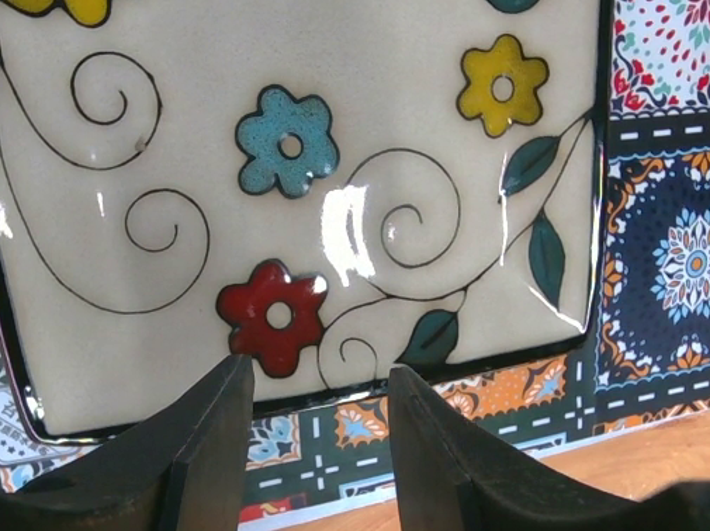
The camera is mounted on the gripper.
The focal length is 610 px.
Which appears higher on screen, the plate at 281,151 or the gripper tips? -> The plate at 281,151.
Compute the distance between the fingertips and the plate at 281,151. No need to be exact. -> 84 mm.
